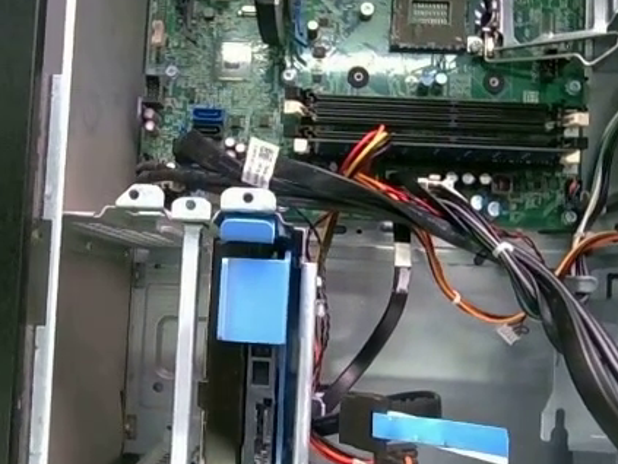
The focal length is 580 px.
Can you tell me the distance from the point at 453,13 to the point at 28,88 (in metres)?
0.24

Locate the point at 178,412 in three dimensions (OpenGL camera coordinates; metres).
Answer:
(-0.041, -0.057, -0.178)

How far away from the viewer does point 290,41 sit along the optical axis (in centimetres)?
32.9

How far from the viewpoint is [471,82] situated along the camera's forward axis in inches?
13.06

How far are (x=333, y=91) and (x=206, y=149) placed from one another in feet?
0.31

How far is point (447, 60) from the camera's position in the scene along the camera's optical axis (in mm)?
333

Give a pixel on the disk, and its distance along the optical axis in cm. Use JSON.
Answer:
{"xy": [249, 302], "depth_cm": 17.8}

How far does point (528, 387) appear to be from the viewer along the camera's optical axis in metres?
0.33

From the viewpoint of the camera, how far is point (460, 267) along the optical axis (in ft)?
1.10

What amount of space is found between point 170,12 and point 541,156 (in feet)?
0.71

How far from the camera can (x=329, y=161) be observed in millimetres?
319

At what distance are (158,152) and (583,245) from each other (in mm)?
229

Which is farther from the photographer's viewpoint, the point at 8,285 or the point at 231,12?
the point at 231,12

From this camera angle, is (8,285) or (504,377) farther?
(504,377)

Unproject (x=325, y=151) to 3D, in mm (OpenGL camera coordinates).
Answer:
(8, 42, -311)

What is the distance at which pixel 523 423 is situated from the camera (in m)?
0.33

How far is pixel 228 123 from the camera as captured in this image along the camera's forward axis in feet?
1.07
